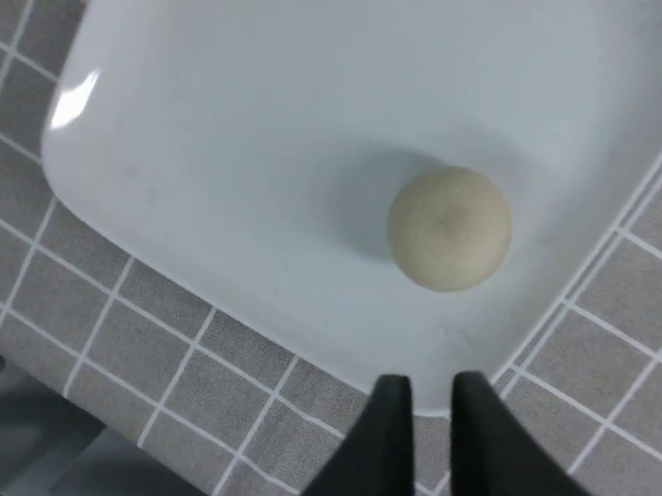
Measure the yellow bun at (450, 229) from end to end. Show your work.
Real span ≈ 5.1 cm
Edge pixels: (390, 250), (509, 210)
Span in the image = √((509 − 390)² + (250 − 210)²) = 126 px
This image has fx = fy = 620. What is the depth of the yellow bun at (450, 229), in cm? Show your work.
Distance from the camera = focal length × real span / span in the image = 620 × 5.1 / 126 = 25.1 cm
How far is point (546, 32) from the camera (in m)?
0.255
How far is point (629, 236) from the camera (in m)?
0.279
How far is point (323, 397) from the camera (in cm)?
31.7
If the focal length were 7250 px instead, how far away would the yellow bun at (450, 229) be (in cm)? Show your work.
Distance from the camera = focal length × real span / span in the image = 7250 × 5.1 / 126 = 293.5 cm
